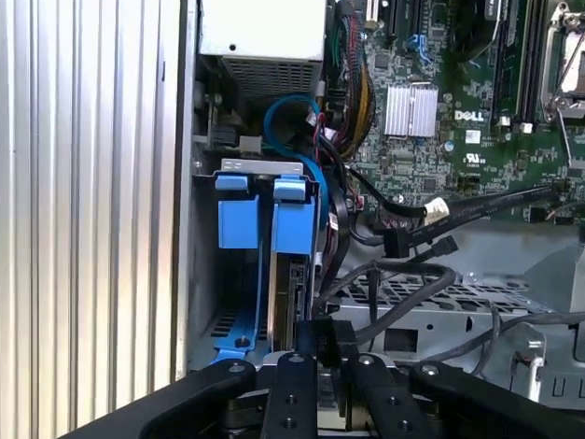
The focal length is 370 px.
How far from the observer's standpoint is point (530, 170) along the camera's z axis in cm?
33.1

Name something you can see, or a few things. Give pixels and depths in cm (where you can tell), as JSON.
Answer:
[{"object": "disk", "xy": [291, 287], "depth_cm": 20.4}, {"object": "black wire plug", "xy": [323, 333]}]

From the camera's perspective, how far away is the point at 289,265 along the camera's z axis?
206mm

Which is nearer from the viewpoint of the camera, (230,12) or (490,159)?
(230,12)

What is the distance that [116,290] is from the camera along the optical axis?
359mm

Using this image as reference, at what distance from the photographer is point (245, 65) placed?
0.647ft

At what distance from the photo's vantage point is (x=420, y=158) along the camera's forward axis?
0.329 m

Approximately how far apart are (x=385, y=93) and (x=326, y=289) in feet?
0.595

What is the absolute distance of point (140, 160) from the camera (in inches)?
13.80

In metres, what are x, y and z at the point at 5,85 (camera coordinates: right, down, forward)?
(-0.271, -0.126, 0.346)

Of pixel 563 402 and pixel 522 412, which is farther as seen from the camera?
pixel 563 402

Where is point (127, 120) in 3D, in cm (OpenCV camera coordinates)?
(-15.6, -9.4, 34.8)

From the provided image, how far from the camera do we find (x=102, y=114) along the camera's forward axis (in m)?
0.347

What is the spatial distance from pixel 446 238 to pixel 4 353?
43.8 cm

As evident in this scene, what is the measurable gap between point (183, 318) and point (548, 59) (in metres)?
0.365

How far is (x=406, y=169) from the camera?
330mm

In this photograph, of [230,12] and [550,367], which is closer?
[230,12]

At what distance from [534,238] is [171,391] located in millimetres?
364
